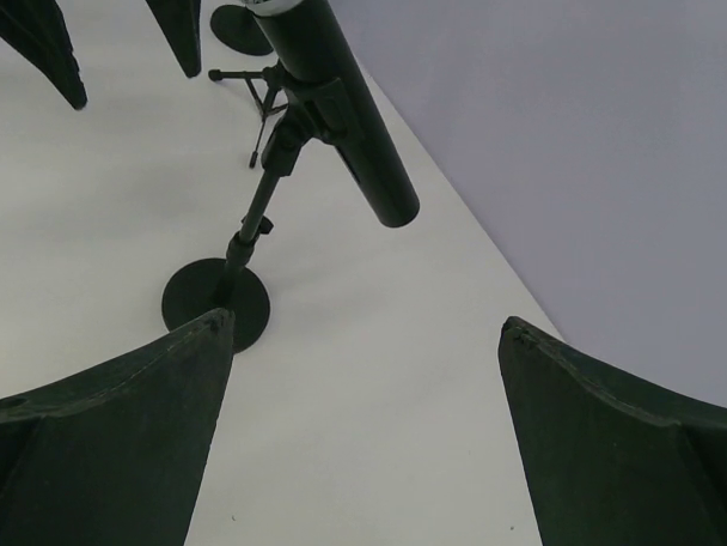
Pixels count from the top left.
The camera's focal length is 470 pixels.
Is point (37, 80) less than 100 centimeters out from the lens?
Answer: yes
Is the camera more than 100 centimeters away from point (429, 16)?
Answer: no
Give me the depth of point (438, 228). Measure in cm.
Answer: 73.8 centimeters
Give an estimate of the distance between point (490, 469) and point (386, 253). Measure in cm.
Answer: 31.0 centimeters
